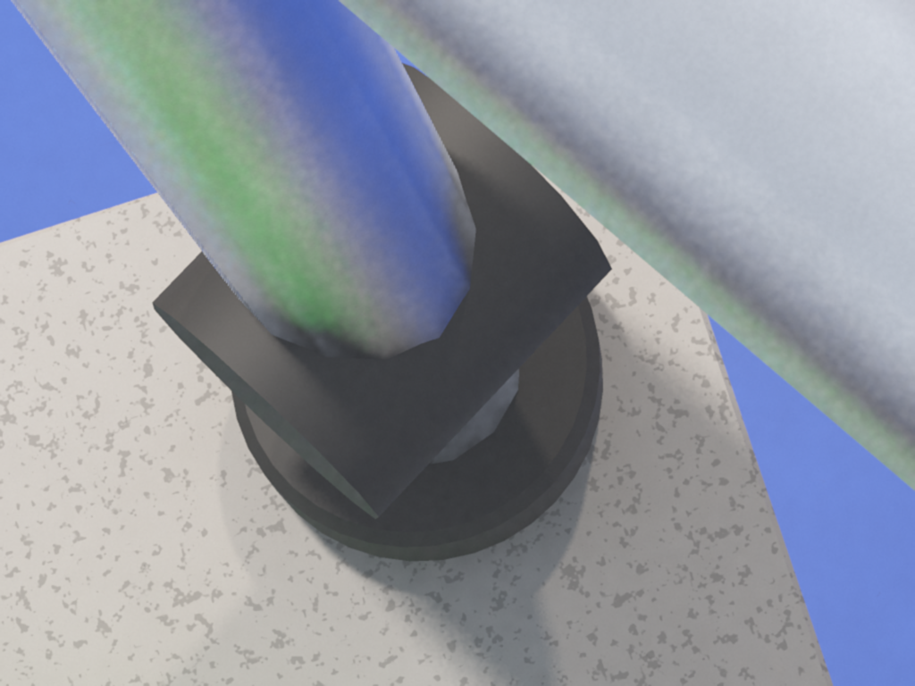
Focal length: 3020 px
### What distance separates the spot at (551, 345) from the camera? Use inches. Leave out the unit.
37.2

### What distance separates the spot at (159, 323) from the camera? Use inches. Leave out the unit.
39.2

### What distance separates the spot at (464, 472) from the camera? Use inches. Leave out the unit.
37.0

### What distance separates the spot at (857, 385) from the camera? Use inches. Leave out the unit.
15.9

